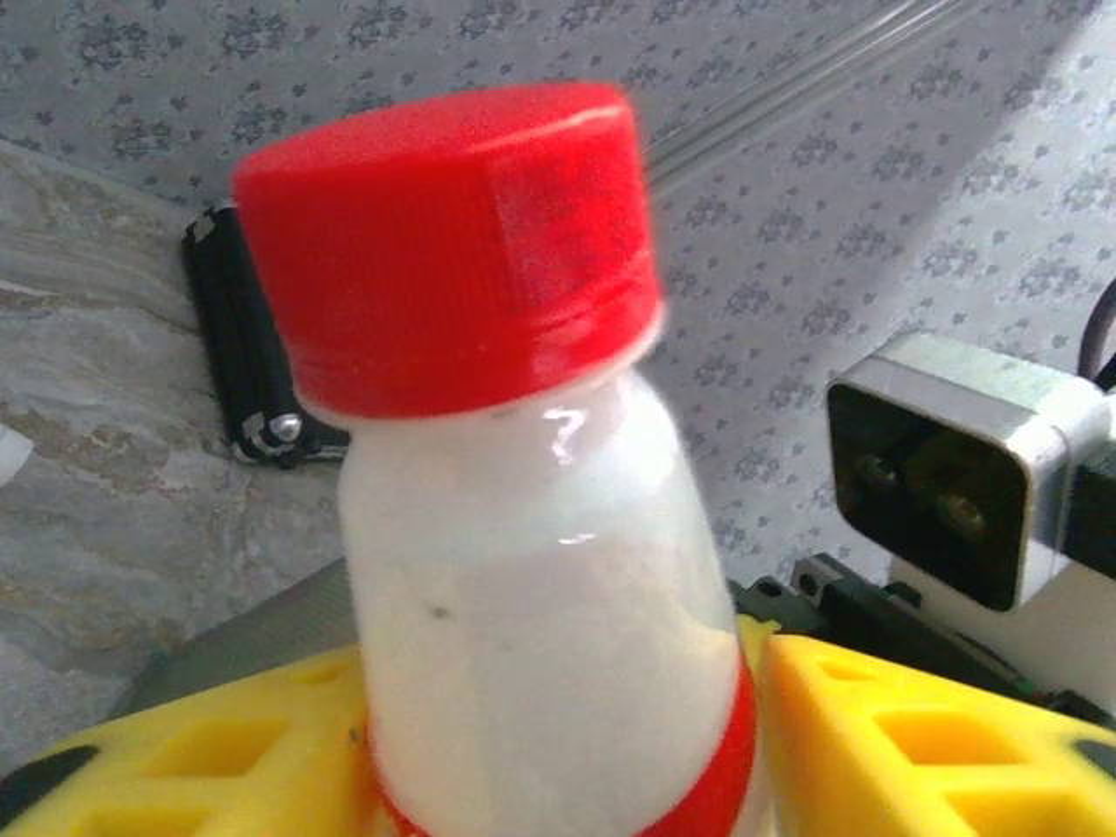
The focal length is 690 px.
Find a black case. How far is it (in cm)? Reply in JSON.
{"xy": [269, 428], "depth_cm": 49.0}
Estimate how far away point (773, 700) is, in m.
0.085
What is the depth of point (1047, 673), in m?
0.150
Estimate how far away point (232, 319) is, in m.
0.516
